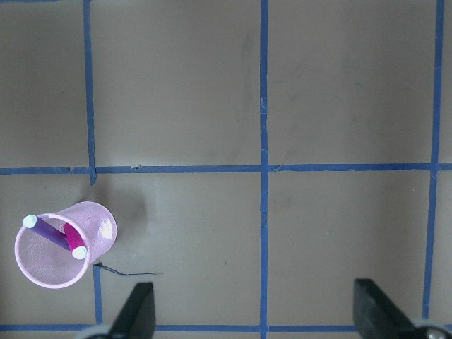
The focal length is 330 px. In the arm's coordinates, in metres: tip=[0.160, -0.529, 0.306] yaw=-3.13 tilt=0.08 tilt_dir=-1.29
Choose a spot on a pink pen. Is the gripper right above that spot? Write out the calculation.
Pink pen: pixel (78, 247)
Where the gripper would land: (241, 202)
Gap right in the image ≈ -0.191 m
Gap up in the image ≈ -0.035 m
Image right, in the arm's axes = (cos(yaw), sin(yaw)) = (cos(-3.13), sin(-3.13)) = (-1.000, -0.012)
Image up, in the arm's axes = (-sin(yaw), cos(yaw)) = (0.012, -1.000)
Move = gap right · image right + gap up · image up = -0.191 · (-1.000, -0.012) + (-0.035) · (0.012, -1.000) = (0.191, 0.037) m
Target = tip + move = (0.160, -0.529) + (0.191, 0.037) = (0.351, -0.492) m
Distance to move = √(0.191² + 0.037²) = 0.195 m
Lined up (within 0.02 m)? 0.195 ≥ 0.02, so no
